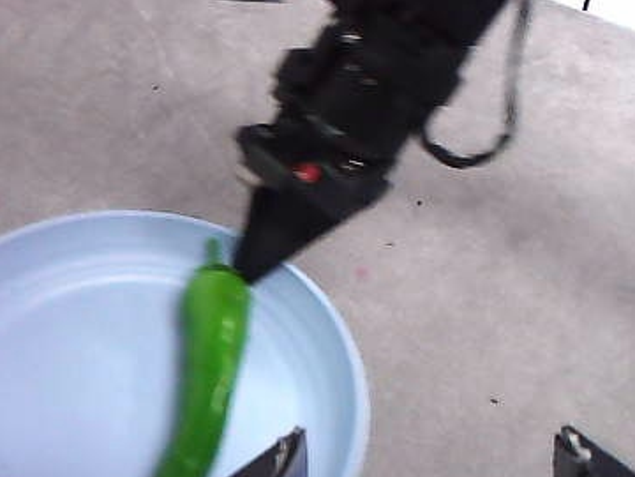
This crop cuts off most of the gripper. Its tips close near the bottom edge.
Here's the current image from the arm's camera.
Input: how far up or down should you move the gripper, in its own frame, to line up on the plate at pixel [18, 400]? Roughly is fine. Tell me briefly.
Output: It's 0.08 m down in the gripper's frame.
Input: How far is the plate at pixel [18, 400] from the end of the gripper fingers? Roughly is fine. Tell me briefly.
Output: Something like 0.26 m.
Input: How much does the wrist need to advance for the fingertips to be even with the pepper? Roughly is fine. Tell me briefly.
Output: 0.21 m more.
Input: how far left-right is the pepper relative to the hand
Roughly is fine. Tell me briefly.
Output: Close to 0.09 m to the left.
